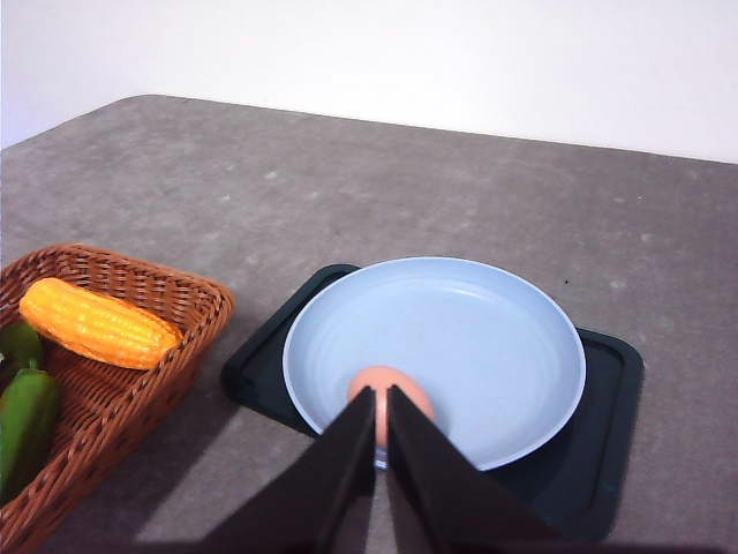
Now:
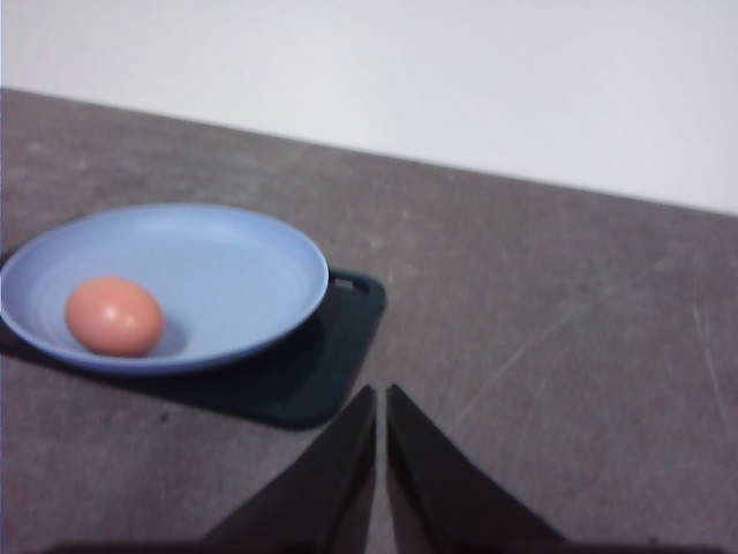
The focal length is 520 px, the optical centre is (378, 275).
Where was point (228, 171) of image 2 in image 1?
[444, 190]
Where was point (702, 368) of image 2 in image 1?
out of view
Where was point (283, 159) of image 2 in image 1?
[496, 168]
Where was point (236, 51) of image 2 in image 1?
[445, 51]
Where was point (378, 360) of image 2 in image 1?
[647, 459]
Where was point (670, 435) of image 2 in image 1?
out of view
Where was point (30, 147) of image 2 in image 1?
[267, 175]
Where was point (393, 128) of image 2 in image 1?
[620, 119]
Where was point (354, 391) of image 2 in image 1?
[624, 504]
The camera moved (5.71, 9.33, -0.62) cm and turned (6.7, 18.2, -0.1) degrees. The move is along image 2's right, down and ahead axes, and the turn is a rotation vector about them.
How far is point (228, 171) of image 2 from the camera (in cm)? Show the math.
Match in image 1: (444, 190)
Lens distortion: small
Without the rotation = (444, 190) rotated by (-6.7, -18.2, 0.1) degrees = (277, 251)
Disparity in y = 251 - 171 = 80 px
Pixels from centre = 251 - 275 = -24 px
Depth = (focal length × move down - pixels from centre × move ahead) / disparity = (520 × 9.33 - (-24) × (-0.62)) / 80 = (4851.6 - 14.88) / 80 = 4836.72 / 80 = 60.5 cm
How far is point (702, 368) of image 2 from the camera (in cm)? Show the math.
Match in image 1: out of view, so can't triangulate
Depth by eye ≈ 38.2 cm
